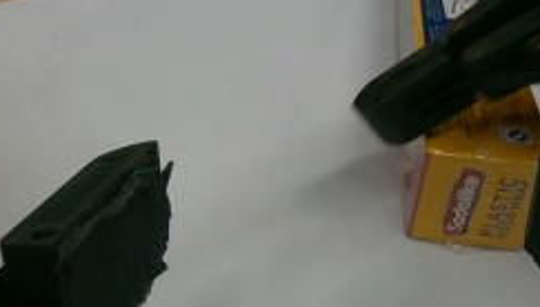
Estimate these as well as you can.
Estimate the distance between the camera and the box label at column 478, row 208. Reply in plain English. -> 19.1 centimeters.
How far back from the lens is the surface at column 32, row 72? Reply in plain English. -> It's roughly 32.8 centimeters from the lens.
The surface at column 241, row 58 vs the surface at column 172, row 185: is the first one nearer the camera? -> no
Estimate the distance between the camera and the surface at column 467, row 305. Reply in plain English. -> About 18.7 centimeters from the camera.
